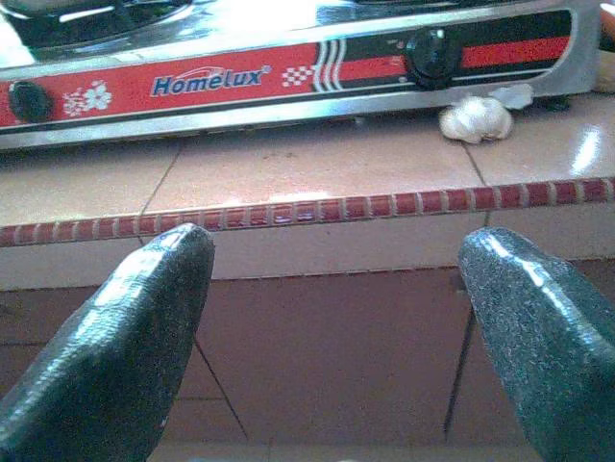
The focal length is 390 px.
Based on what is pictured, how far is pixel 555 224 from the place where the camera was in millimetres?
285

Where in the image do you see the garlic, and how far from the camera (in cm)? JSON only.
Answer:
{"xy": [476, 117], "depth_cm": 31.6}

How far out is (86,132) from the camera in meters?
0.392

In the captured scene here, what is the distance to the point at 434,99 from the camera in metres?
0.335

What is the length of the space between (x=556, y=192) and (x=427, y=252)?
0.330 ft

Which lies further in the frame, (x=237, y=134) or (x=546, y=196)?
(x=237, y=134)

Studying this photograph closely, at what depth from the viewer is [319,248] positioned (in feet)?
1.047

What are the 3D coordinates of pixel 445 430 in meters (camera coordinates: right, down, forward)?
(0.237, 0.348, 0.651)

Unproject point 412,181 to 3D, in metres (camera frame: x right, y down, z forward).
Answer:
(0.083, -0.034, 0.301)

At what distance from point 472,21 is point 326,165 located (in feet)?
0.551

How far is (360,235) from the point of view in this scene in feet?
1.005

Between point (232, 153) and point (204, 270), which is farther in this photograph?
point (232, 153)

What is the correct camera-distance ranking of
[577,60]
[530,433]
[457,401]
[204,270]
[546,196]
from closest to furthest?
[530,433] → [204,270] → [546,196] → [577,60] → [457,401]

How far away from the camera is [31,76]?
1.288 feet

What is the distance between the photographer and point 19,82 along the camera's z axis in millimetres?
375

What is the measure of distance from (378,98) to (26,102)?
340mm

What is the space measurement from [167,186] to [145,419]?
12.29 inches

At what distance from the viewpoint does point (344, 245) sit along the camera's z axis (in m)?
0.315
